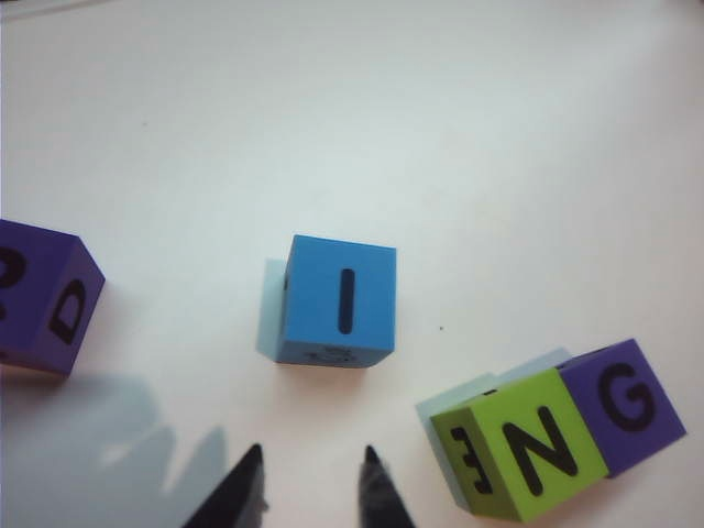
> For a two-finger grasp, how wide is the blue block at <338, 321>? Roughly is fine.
5 cm
